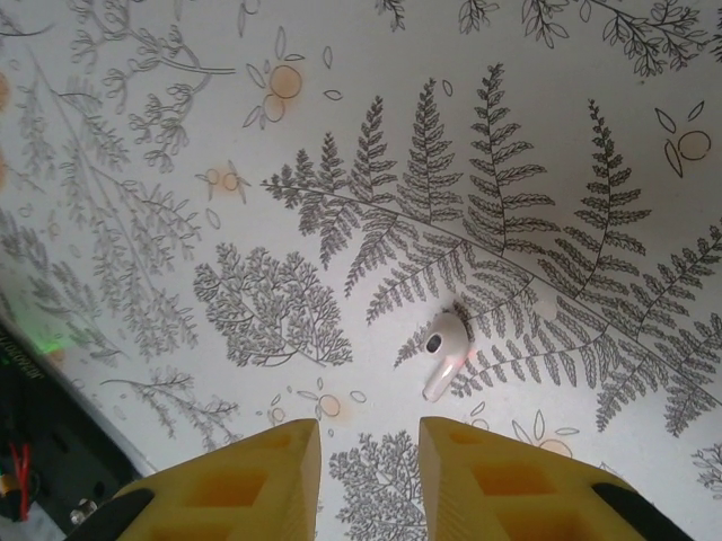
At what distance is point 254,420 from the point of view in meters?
0.190

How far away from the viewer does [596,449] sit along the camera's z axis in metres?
0.137

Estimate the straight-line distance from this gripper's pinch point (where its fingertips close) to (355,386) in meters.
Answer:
0.074

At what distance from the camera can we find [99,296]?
0.214 meters

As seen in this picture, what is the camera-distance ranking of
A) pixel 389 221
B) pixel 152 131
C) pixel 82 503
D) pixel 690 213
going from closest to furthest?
1. pixel 690 213
2. pixel 389 221
3. pixel 152 131
4. pixel 82 503

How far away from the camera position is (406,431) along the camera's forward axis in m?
0.162

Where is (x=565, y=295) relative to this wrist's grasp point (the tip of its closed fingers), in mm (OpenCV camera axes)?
(60, -28, 39)

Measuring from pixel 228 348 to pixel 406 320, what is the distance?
0.269 ft

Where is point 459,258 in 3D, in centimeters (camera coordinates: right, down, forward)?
(3.1, -0.4, 14.3)

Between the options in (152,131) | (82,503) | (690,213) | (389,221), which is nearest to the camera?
(690,213)

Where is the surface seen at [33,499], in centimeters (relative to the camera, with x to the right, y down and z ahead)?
(-19.0, 13.2, 25.0)

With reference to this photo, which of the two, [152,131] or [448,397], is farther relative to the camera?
[152,131]

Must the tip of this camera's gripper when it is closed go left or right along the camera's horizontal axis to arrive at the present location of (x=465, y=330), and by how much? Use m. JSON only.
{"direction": "right", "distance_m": 0.031}

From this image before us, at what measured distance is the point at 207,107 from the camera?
0.170 m

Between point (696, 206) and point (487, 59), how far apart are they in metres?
0.070

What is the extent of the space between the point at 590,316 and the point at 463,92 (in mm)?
77

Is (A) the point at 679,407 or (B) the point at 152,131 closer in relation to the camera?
(A) the point at 679,407

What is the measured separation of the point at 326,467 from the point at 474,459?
4.86 inches

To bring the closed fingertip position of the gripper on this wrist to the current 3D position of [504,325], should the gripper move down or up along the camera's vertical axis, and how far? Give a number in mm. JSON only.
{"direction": "up", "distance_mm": 18}

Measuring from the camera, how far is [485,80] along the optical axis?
5.13 inches

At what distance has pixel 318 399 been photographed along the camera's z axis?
0.175 m

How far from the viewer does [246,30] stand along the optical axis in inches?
6.20

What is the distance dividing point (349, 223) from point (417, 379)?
0.198ft

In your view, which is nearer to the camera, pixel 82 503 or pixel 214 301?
pixel 214 301

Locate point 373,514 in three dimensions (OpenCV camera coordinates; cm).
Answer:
(0.4, 9.8, 17.5)

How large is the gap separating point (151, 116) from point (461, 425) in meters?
0.172

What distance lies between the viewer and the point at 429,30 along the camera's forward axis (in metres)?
0.134
